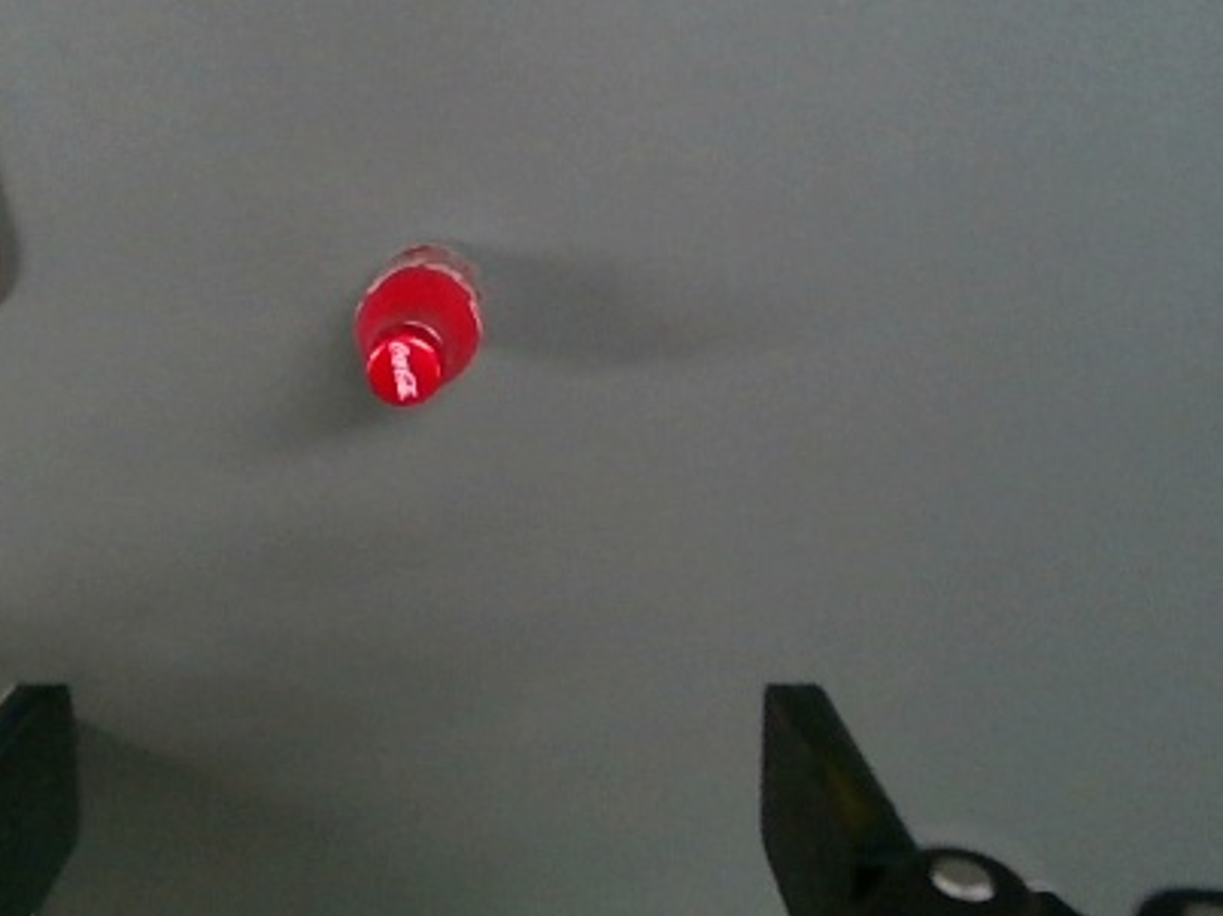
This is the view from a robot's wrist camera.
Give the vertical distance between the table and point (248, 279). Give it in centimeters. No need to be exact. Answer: 0 cm.
